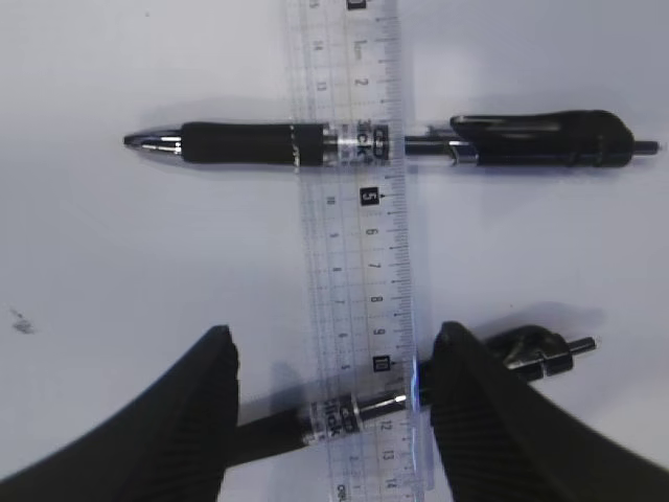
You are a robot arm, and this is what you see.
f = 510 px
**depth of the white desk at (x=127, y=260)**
15.3 centimeters.

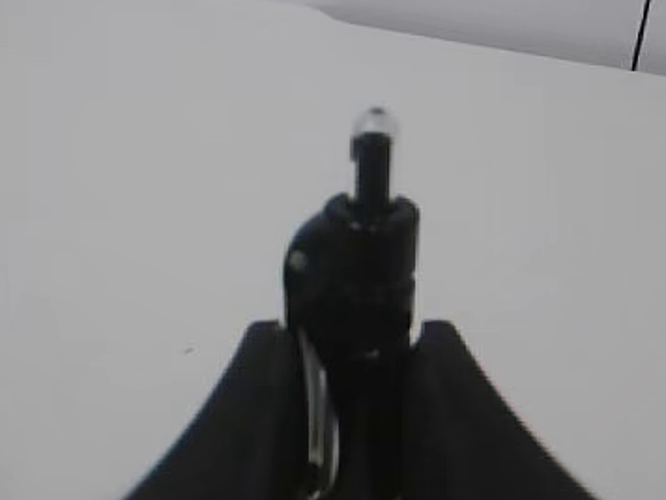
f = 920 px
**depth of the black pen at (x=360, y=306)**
10.4 centimeters.

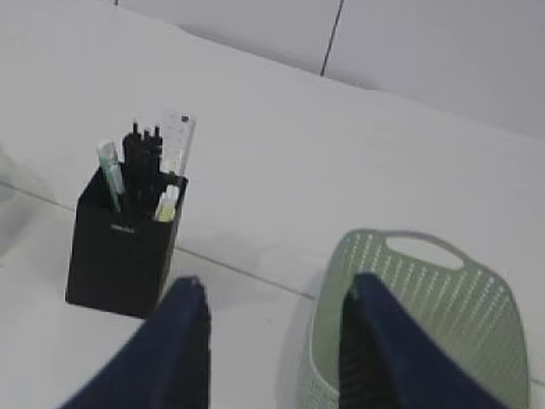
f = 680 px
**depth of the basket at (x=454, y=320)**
61.1 centimeters.

